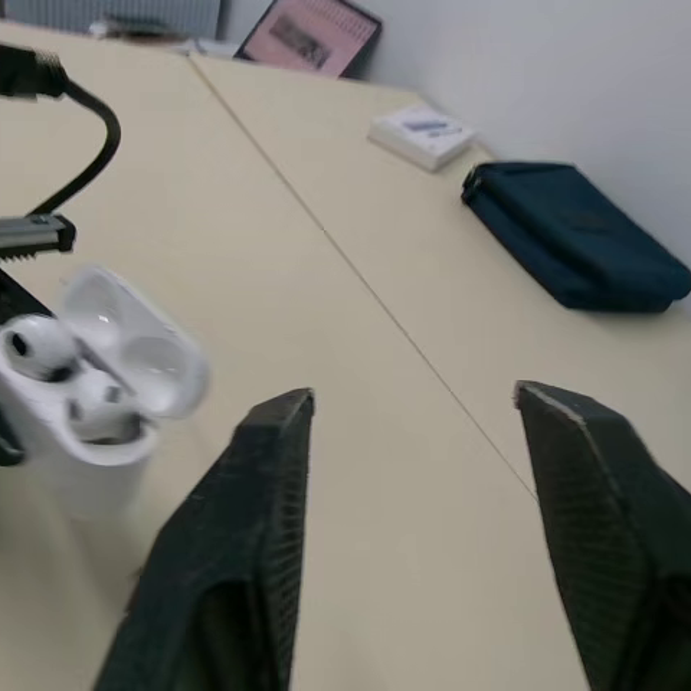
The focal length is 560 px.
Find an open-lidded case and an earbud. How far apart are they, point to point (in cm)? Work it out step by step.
Open-lidded case: at (125, 339), depth ≈ 13.5 cm
Earbud: at (42, 351), depth ≈ 13.2 cm
Gap in the image plane ≈ 1.9 cm
Depth gap = 13.5 − 13.2 = 0.3 cm
Distance = √(gap in the image plane² + depth gap²) = √(1.9² + 0.3²) = 1.9 cm
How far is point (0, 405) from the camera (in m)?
0.134
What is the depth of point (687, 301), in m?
0.664
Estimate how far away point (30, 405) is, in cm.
12.6
